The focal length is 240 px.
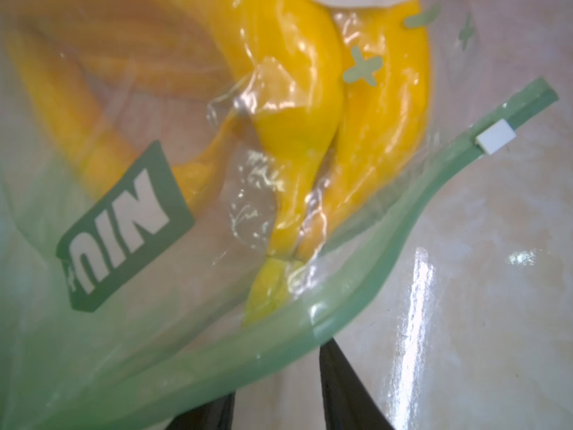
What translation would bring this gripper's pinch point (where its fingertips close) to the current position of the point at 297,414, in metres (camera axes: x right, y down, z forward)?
(0.007, 0.045, 0.027)

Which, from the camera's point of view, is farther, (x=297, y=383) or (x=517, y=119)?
(x=517, y=119)

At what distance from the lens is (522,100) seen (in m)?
0.16

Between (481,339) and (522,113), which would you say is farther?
(522,113)

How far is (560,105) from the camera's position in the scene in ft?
0.51

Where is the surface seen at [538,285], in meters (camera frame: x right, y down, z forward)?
(0.135, 0.035, 0.132)

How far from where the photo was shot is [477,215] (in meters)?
0.14

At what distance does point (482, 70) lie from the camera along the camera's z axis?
162 millimetres

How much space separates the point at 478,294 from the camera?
0.434 feet

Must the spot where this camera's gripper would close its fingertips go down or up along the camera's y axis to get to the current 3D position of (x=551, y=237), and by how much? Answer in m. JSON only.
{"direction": "up", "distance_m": 0.037}

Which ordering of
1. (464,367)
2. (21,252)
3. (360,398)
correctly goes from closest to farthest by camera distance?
(360,398) → (464,367) → (21,252)

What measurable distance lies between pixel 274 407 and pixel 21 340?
0.15m

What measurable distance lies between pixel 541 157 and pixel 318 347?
0.558ft

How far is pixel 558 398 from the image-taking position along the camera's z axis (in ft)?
0.40

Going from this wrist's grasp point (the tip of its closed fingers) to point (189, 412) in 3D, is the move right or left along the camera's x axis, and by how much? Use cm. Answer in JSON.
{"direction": "left", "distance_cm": 2.2}

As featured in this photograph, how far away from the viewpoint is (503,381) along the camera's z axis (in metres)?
0.12

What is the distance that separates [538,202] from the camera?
5.59 inches

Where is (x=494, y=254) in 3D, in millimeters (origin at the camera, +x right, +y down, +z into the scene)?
(116, 20, 137)

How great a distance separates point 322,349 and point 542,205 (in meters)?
0.15

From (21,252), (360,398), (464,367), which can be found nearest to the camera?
(360,398)

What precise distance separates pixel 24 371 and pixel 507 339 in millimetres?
261

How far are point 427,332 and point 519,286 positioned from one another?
56mm

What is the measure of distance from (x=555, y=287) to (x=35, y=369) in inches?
11.33

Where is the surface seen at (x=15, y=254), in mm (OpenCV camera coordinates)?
(-168, 23, 145)

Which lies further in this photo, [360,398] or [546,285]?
[546,285]

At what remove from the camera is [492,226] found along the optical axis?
0.14 metres

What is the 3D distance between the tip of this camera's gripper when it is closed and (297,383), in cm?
4.5
